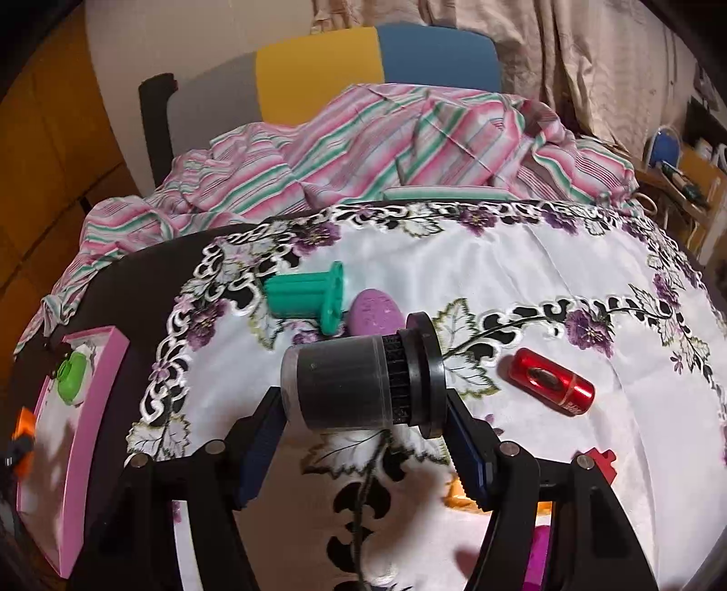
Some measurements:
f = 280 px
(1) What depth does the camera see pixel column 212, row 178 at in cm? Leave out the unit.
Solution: 52.1
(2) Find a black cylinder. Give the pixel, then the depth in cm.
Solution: column 349, row 387, 10.2 cm
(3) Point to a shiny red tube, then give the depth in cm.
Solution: column 550, row 382, 15.7 cm
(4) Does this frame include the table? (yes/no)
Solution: Yes
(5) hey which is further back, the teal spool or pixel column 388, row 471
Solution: teal spool
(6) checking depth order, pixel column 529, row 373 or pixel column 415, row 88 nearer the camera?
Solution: pixel column 529, row 373
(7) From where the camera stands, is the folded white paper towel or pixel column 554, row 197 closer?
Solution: Not in view
